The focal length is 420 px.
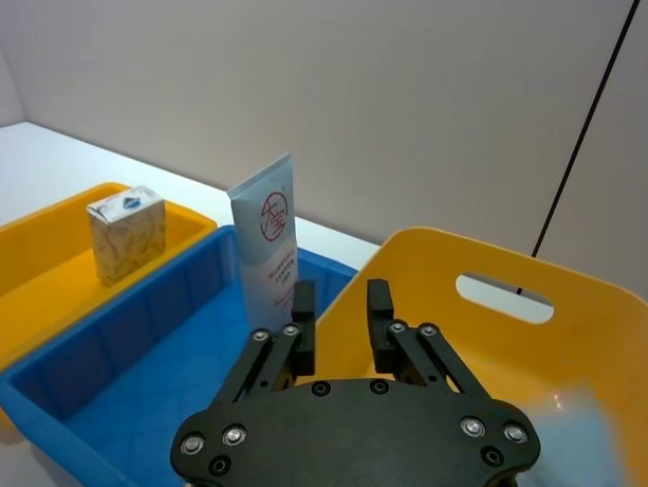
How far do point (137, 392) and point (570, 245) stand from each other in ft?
1.370

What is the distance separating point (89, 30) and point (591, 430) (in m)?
0.739

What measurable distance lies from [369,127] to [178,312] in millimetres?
268

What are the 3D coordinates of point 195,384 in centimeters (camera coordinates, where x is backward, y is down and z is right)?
(-34.3, 11.7, -10.7)

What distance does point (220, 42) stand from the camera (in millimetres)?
483

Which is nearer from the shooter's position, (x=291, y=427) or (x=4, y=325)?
(x=291, y=427)

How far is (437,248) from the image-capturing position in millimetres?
313

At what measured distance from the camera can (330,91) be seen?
443 millimetres

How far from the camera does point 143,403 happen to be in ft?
1.061

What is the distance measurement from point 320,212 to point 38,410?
0.373 meters

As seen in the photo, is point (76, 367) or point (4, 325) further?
point (4, 325)

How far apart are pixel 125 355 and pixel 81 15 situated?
51.2 cm

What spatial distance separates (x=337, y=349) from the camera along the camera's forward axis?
0.916ft

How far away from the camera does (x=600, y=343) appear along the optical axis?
0.885ft

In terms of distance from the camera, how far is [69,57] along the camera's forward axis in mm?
647

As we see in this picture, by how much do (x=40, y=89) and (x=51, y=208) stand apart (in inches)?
16.99

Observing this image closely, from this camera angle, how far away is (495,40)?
0.347 metres

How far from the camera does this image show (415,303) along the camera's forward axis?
0.348m

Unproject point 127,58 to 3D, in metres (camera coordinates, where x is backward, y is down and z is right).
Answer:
(-0.579, -0.259, -0.275)

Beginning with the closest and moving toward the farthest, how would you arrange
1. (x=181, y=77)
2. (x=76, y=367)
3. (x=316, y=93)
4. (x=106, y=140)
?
1. (x=76, y=367)
2. (x=316, y=93)
3. (x=181, y=77)
4. (x=106, y=140)

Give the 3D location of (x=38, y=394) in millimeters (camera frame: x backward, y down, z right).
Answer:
(-278, 102, -192)

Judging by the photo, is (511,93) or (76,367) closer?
(76,367)

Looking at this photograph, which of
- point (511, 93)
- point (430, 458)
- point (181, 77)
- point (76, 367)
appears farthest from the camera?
point (181, 77)
